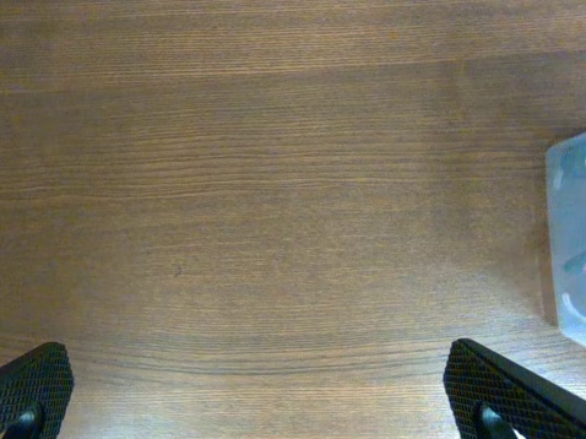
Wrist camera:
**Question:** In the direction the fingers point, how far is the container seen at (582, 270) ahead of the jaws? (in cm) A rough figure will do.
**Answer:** 19 cm ahead.

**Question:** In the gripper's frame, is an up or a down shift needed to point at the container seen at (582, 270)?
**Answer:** It's down.

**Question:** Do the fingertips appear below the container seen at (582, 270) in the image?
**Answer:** Yes.

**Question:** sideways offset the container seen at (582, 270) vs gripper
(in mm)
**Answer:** From here, 256 mm to the right.

